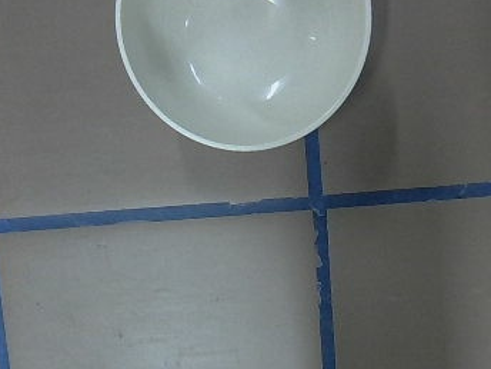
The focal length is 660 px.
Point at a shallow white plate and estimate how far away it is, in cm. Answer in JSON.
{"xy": [246, 29], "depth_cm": 45.7}
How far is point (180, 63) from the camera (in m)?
0.459
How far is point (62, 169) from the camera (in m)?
0.468
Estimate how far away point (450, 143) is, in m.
0.468
